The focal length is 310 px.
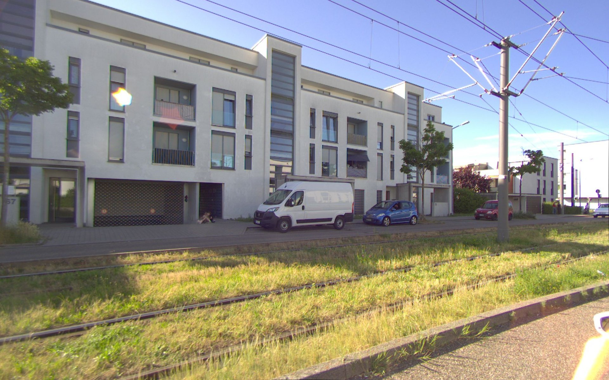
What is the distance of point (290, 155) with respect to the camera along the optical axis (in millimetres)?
24485

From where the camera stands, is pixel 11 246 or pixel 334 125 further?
pixel 334 125

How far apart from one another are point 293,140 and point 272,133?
180 cm

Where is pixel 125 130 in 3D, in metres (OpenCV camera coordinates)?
(-10.51, -3.47, 18.11)

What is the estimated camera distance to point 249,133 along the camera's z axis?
2241 centimetres

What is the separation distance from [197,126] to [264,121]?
15.8 ft

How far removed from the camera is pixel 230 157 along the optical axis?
71.7ft

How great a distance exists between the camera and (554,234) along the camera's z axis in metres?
12.6

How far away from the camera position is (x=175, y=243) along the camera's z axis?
938cm

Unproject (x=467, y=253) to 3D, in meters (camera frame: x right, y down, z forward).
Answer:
(4.45, 1.64, 8.67)

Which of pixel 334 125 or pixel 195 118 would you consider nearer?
pixel 195 118

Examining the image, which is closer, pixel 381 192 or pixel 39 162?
pixel 39 162

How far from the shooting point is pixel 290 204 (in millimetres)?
15201

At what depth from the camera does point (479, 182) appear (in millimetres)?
46173

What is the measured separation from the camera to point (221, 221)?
1692 cm

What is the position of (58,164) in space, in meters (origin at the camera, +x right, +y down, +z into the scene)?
(-13.06, -1.42, 16.43)

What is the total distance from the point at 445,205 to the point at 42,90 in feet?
99.5

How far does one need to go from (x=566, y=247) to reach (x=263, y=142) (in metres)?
18.2

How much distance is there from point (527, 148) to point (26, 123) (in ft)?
125

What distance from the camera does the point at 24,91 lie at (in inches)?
388

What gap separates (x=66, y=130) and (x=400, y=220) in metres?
20.5

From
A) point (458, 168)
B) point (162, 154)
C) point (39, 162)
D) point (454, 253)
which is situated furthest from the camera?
point (458, 168)

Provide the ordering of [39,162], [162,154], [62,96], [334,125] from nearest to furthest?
[62,96], [39,162], [162,154], [334,125]
